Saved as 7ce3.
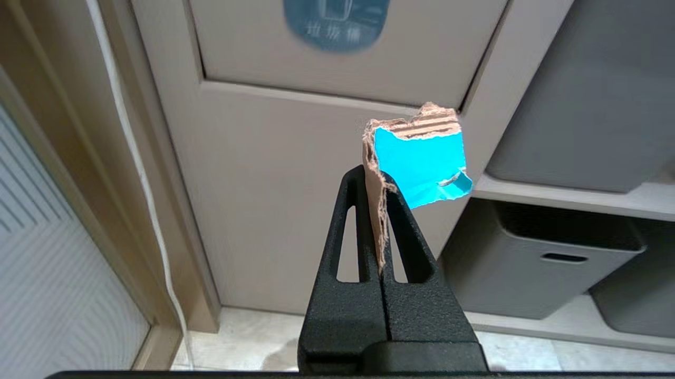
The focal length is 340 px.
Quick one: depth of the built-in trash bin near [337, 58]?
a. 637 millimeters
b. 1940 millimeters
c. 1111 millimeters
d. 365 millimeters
d
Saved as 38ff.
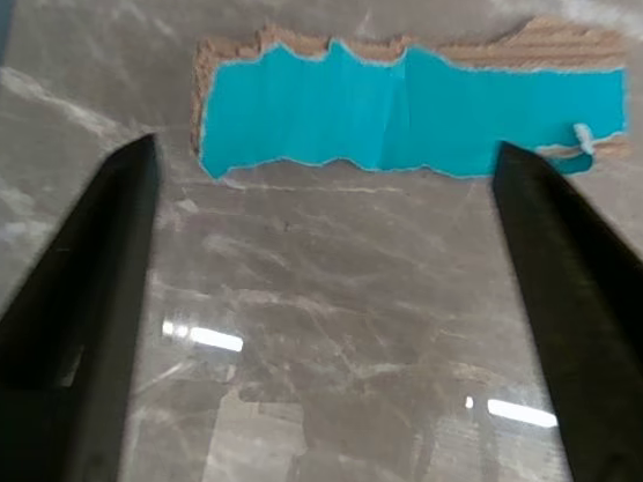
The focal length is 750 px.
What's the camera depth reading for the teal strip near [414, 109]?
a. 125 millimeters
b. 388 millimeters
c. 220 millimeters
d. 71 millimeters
c
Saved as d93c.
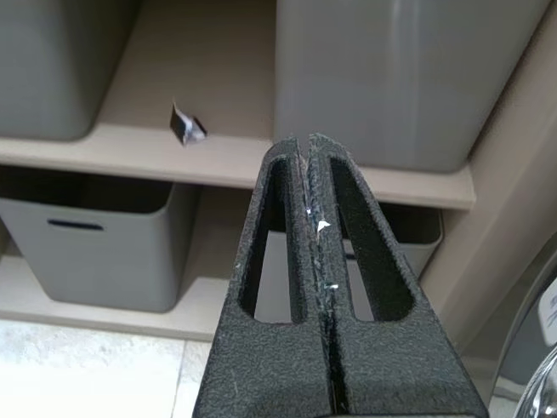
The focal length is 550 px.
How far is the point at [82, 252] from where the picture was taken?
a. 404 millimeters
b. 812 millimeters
b
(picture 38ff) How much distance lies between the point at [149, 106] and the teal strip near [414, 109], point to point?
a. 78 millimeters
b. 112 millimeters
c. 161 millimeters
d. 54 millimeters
a
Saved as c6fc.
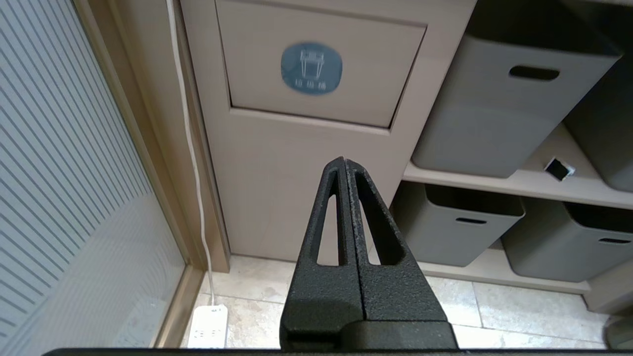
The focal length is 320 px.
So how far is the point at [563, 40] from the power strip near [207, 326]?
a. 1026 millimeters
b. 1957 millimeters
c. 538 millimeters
a
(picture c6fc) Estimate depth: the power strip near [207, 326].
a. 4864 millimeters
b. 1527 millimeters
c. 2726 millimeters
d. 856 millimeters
d
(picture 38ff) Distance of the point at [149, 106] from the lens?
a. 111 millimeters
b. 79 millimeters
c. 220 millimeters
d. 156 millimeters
c
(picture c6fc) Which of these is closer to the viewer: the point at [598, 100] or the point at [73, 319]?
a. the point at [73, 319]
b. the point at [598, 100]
a
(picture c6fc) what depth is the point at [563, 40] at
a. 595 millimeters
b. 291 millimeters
a
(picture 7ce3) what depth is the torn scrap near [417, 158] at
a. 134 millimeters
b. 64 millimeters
a
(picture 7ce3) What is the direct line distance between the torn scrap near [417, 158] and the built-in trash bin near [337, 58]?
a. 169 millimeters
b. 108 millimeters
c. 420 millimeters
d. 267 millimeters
d
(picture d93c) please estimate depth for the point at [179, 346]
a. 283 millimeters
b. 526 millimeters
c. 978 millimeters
c
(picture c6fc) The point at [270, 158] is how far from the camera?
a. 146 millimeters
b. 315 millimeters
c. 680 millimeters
c
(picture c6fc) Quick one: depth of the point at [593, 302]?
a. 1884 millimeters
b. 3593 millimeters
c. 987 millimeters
c
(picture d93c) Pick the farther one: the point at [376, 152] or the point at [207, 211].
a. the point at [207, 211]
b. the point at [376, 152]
a
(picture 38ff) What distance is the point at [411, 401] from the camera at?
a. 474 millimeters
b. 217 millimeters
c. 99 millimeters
b
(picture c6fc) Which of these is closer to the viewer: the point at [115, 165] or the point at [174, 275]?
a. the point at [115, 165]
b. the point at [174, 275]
a
